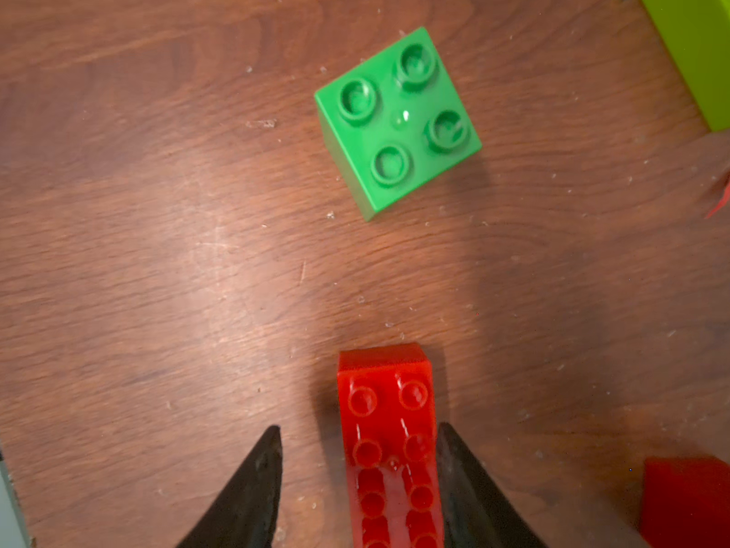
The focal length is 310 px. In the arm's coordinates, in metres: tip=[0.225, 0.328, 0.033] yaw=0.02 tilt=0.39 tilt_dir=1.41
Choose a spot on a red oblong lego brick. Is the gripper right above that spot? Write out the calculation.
Red oblong lego brick: at (386, 427)
Where the gripper would land: (363, 440)
Gap right in the picture ~ 0.007 m
Gap up in the picture ~ 0.003 m
Picture right, in the arm's axes = (cos(yaw), sin(yaw)) = (cos(0.02), sin(0.02)) = (1.000, 0.020)
Picture up, in the arm's axes = (-sin(yaw), cos(yaw)) = (-0.020, 1.000)
Move = gap right * picture right + gap up * picture up = 0.007 * (1.000, 0.020) + 0.003 * (-0.020, 1.000) = (0.007, 0.003) m
Goal = tip + move = (0.225, 0.328) + (0.007, 0.003) = (0.232, 0.331) m
Distance to move = sqrt(0.007**2 + 0.003**2) = 0.008 m
Lined up (within 0.02 m)? 0.008 < 0.02, so yes
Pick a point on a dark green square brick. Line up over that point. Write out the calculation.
Dark green square brick: at (398, 119)
Where the gripper would land: (363, 440)
Gap right in the picture ~ 0.008 m
Gap up in the picture ~ 0.086 m
Picture right, in the arm's axes = (cos(yaw), sin(yaw)) = (cos(0.02), sin(0.02)) = (1.000, 0.020)
Picture up, in the arm's axes = (-sin(yaw), cos(yaw)) = (-0.020, 1.000)
Move = gap right * picture right + gap up * picture up = 0.008 * (1.000, 0.020) + 0.086 * (-0.020, 1.000) = (0.006, 0.086) m
Goal = tip + move = (0.225, 0.328) + (0.006, 0.086) = (0.231, 0.414) m
Distance to move = sqrt(0.006**2 + 0.086**2) = 0.086 m
Lined up before the move (within 0.02 m)? 0.086 >= 0.02, so no
